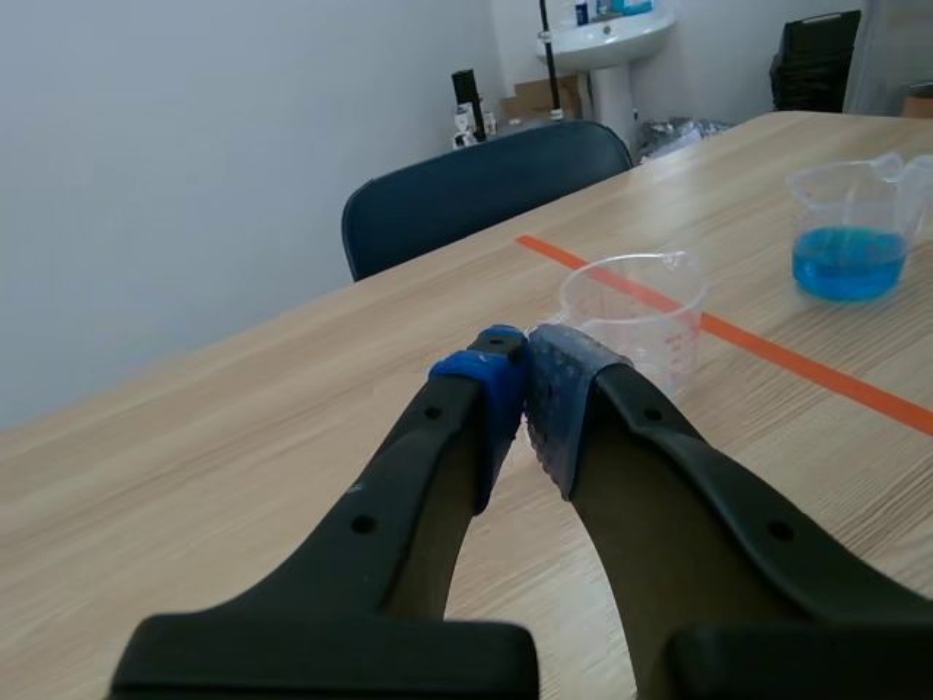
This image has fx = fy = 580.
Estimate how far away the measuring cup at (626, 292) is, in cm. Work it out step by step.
Real size: about 9.4 cm
Endpoints: (585, 267), (698, 337)
Apparent size = sqrt((698 - 585)^2 + (337 - 267)^2) = 133 px
Distance = focal length * real size / apparent size = 580 * 9.4 / 133 = 41.0 cm
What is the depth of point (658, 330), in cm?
34.5
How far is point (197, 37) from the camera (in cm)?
158.0
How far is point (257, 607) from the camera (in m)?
0.048
